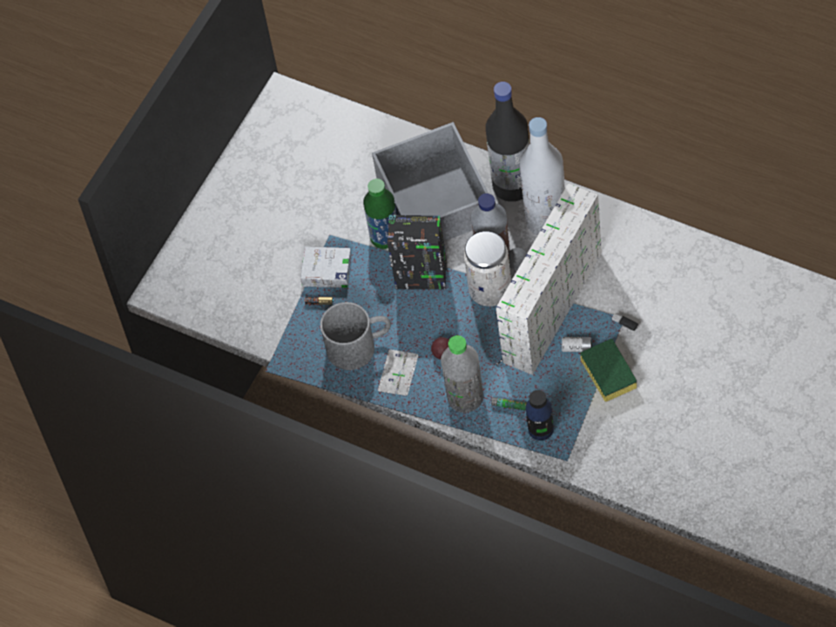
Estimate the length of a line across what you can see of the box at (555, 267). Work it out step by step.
Physical size ≈ 33.5 cm
Edge pixels: (503, 361), (596, 195)
Apparent size = √((596 − 503)² + (361 − 195)²) = 190 px
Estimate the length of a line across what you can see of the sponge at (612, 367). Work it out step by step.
Physical size ≈ 6.6 cm
Edge pixels: (592, 379), (625, 360)
Apparent size = √((625 − 592)² + (379 − 360)²) = 38 px
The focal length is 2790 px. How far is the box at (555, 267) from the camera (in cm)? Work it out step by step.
Distance from the camera = focal length × physical size ÷ apparent size = 2790 × 33.5 ÷ 190 = 491.9 cm
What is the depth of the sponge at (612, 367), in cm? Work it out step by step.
Distance from the camera = focal length × physical size ÷ apparent size = 2790 × 6.6 ÷ 38 = 484.6 cm
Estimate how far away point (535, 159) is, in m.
4.870
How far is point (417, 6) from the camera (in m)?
6.252
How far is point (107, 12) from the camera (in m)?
6.321
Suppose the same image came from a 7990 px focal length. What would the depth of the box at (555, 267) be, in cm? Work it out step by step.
Distance from the camera = focal length × physical size ÷ apparent size = 7990 × 33.5 ÷ 190 = 1408.8 cm
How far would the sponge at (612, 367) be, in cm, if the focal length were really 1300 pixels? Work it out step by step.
Distance from the camera = focal length × physical size ÷ apparent size = 1300 × 6.6 ÷ 38 = 225.8 cm
